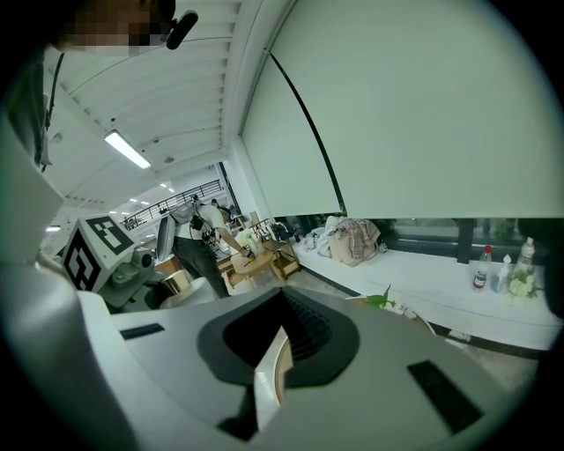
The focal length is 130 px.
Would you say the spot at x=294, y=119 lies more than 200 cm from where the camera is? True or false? False.
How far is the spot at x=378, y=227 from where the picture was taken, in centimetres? Approximately 104 cm.
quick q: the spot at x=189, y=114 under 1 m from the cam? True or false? False.
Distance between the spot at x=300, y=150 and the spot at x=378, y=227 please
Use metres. Approximately 1.04 m.
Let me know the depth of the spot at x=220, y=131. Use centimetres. Approximately 248 cm.
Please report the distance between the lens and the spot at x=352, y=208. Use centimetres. Approximately 99 cm.
